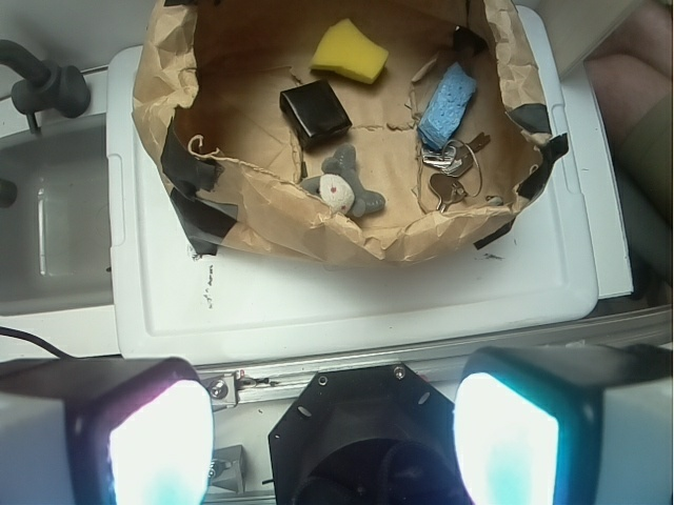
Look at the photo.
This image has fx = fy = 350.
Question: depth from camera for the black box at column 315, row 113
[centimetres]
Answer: 27.3 centimetres

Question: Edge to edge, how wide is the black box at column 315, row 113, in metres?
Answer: 0.040 metres

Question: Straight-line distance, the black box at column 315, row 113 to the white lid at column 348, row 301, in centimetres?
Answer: 15.4 centimetres

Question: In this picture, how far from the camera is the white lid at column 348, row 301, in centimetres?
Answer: 28.7 centimetres

